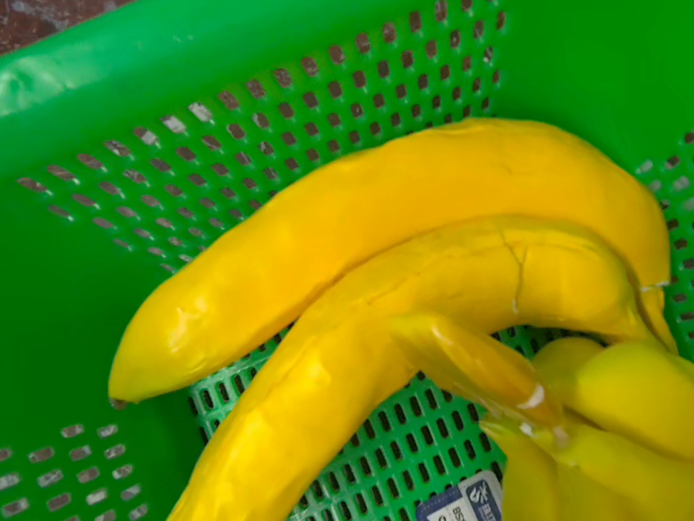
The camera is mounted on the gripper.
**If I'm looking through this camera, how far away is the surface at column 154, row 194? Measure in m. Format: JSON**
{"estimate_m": 0.159}

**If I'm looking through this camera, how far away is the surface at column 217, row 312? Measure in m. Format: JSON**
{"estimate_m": 0.156}

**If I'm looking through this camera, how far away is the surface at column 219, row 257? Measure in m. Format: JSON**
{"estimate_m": 0.157}

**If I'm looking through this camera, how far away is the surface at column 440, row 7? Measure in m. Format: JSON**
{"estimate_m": 0.135}

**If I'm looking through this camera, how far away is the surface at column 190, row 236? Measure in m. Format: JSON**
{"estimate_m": 0.181}

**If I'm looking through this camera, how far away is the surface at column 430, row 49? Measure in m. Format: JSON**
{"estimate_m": 0.147}

